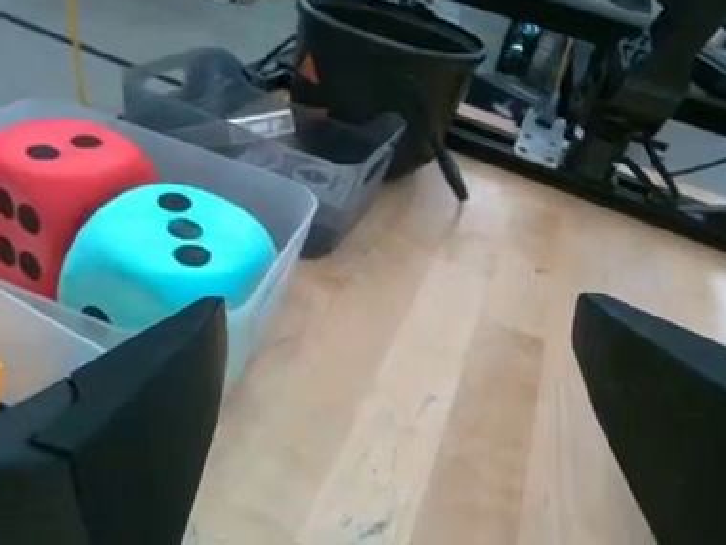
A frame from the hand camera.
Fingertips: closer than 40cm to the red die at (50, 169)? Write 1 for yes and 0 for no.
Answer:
1
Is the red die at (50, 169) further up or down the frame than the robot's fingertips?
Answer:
up
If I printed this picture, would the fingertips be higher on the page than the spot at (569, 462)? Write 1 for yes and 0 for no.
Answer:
1
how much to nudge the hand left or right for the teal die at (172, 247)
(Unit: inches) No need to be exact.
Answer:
3in left
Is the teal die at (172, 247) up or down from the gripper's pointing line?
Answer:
down
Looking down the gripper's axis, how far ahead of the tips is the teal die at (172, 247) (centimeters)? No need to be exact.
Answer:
16cm
